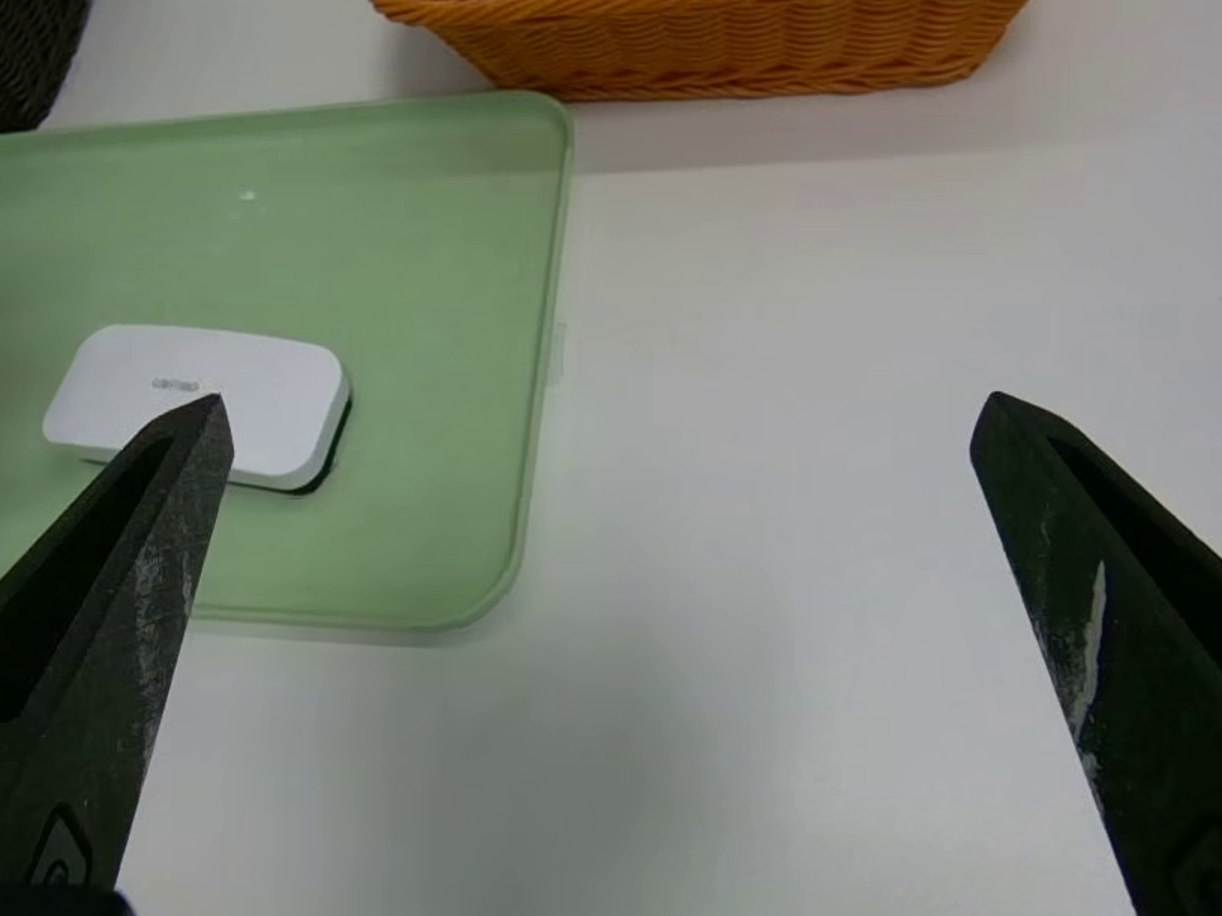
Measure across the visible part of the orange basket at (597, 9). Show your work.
Real size: about 25.1 cm
Edge pixels: (381, 11), (1018, 11)
Size in pixels = 1018 - 381 = 637 px
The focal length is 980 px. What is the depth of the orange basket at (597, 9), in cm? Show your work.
Depth = focal length * real size / size in pixels = 980 * 25.1 / 637 = 38.6 cm
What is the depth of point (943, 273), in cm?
38.3
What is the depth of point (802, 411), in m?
0.37
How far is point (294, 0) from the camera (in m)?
0.56
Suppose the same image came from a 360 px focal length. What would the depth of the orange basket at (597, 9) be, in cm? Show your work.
Depth = focal length * real size / size in pixels = 360 * 25.1 / 637 = 14.2 cm
